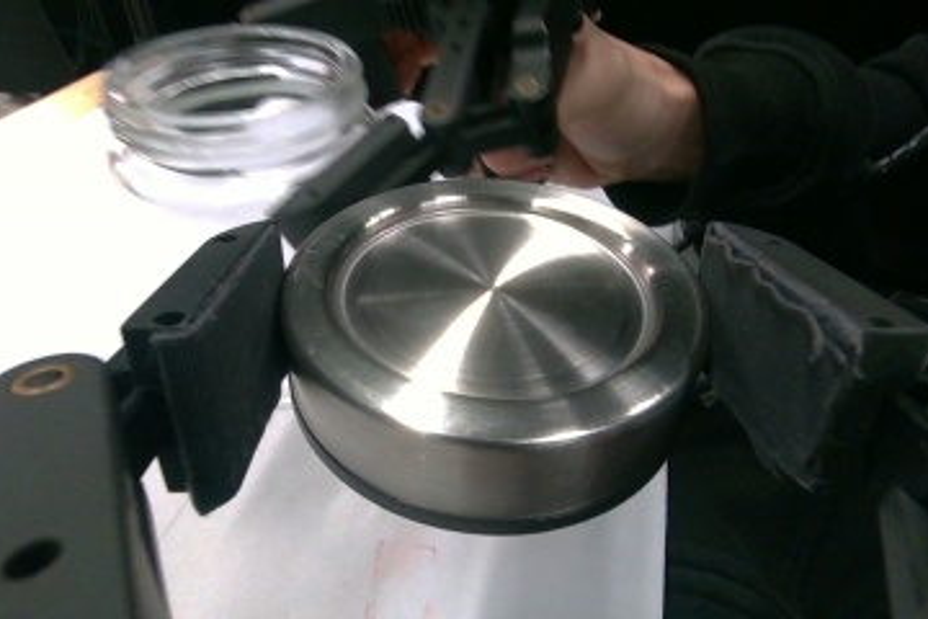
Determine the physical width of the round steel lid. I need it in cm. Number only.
6.7
